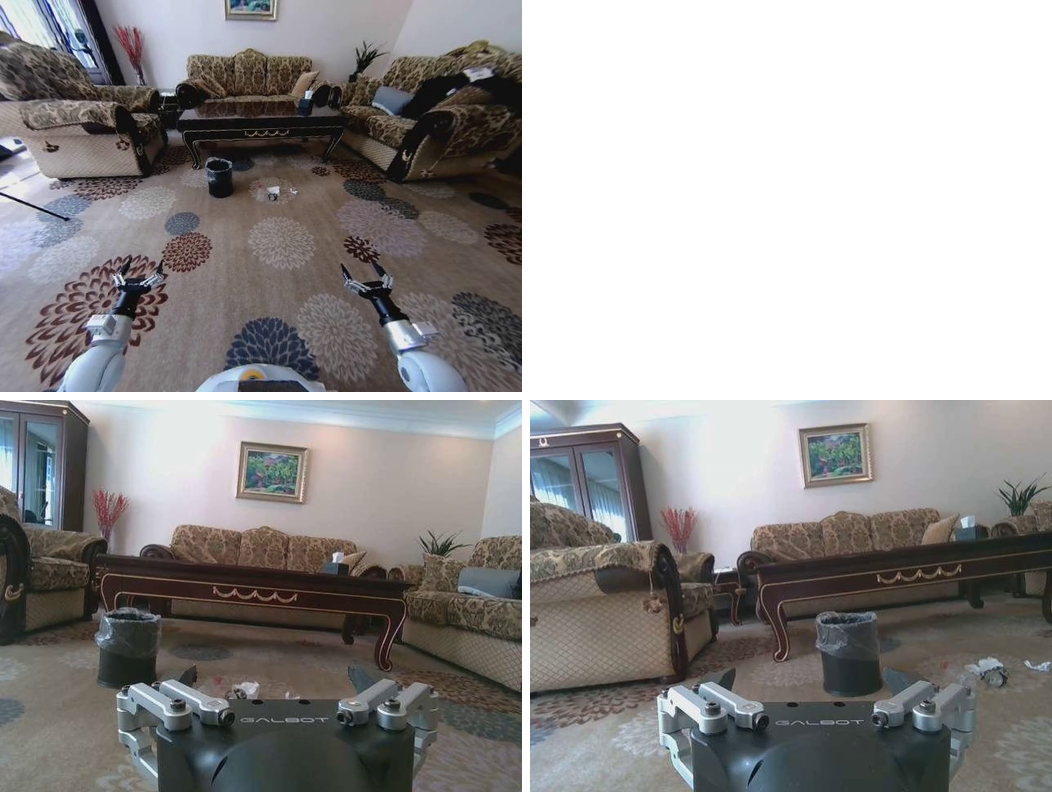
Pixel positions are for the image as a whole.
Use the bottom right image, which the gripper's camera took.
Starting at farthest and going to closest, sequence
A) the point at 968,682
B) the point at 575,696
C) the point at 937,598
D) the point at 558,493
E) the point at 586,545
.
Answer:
the point at 558,493 → the point at 937,598 → the point at 586,545 → the point at 575,696 → the point at 968,682

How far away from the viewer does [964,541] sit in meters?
1.622

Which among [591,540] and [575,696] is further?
[591,540]

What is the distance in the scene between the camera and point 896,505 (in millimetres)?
3735

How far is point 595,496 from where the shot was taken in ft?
10.576

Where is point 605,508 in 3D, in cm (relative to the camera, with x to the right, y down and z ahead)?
(-190.5, -93.6, 324.2)

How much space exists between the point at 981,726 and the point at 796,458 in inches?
135.17

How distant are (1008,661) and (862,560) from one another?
2.515ft

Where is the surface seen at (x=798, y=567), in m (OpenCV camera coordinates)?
(0.026, -0.165, 1.596)

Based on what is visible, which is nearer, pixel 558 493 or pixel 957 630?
pixel 957 630

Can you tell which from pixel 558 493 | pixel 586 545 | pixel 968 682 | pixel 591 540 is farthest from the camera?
pixel 558 493

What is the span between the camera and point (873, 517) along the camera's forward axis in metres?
3.489

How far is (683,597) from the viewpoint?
165.6cm

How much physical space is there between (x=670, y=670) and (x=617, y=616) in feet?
1.120

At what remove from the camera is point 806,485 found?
3666mm

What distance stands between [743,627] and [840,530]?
1.483 meters

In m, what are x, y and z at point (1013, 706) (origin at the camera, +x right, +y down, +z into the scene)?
(0.645, 0.310, 0.929)

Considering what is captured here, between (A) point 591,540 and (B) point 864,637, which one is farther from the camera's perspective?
(A) point 591,540

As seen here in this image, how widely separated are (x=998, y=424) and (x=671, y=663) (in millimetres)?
4365

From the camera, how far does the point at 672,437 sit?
11.662 feet

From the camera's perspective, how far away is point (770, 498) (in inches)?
144.47

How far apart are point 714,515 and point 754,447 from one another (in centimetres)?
88.8

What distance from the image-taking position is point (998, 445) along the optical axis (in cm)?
372.1
